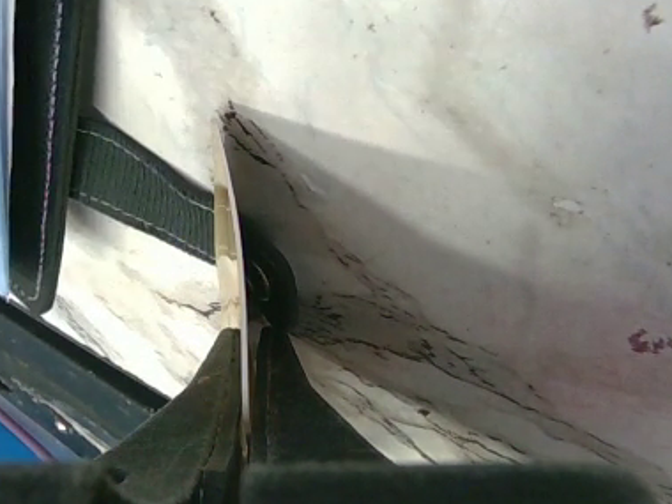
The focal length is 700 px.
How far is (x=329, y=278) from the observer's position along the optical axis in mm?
130

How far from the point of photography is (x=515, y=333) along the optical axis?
0.356 ft

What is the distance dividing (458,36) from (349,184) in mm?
34

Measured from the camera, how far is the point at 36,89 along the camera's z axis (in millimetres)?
125

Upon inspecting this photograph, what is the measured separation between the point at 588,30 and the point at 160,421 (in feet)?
0.226

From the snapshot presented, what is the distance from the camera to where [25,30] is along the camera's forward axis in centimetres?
11.7

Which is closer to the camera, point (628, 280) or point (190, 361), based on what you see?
point (628, 280)

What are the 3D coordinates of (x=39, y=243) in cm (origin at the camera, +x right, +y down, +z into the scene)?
(-6.8, -0.2, 15.5)

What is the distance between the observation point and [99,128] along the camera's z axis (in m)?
0.142

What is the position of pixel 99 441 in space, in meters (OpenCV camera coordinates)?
(-0.120, 0.096, 0.345)

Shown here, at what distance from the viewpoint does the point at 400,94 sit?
0.092 metres

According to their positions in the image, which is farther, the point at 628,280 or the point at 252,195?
the point at 252,195

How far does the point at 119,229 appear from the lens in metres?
0.174

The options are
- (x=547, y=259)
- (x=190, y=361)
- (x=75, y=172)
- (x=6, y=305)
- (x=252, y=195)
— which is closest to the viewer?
(x=547, y=259)

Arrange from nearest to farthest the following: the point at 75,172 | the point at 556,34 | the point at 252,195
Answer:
the point at 556,34 → the point at 252,195 → the point at 75,172

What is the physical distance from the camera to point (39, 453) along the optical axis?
471mm

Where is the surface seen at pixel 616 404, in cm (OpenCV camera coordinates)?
(4.1, 2.2, 10.5)

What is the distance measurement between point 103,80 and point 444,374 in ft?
0.282

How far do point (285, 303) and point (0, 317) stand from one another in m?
0.250

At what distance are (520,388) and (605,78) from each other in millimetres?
58

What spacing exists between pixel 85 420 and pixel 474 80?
12.46 inches

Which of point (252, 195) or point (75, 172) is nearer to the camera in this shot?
point (252, 195)

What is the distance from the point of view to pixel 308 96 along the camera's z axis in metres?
0.102
